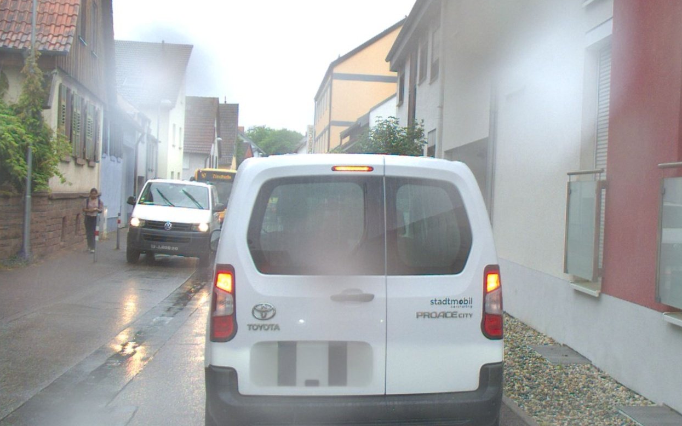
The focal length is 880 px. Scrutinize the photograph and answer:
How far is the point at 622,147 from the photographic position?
8.12 meters

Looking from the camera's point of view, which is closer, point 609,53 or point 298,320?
point 298,320

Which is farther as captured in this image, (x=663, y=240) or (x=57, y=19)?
(x=57, y=19)

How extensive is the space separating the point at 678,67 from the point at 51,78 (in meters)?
13.9

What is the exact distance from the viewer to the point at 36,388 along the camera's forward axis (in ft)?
24.2

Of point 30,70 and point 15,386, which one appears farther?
point 30,70

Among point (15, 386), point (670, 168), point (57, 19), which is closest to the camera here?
point (670, 168)

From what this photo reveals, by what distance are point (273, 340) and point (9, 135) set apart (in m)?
13.1

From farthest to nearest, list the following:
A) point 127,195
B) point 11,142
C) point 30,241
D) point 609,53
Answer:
1. point 127,195
2. point 30,241
3. point 11,142
4. point 609,53

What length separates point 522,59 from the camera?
13.1 metres

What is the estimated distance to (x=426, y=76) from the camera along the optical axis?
23075mm

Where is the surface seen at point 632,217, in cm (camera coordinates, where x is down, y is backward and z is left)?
(4, -780, -263)

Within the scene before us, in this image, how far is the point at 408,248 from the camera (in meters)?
4.96

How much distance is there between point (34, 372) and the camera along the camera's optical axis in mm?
7963

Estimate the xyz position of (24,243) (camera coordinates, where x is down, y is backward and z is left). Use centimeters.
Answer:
(57, -1796, 623)

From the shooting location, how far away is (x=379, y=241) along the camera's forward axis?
16.2ft

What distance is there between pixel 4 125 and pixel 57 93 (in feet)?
9.47

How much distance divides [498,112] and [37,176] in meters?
9.65

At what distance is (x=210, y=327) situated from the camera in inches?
198

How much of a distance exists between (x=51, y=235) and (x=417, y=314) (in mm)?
16177

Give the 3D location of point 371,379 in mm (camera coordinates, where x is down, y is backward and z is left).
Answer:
(875, -4889, -171)

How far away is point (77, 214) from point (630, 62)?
1799 cm

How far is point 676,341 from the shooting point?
6.74 metres
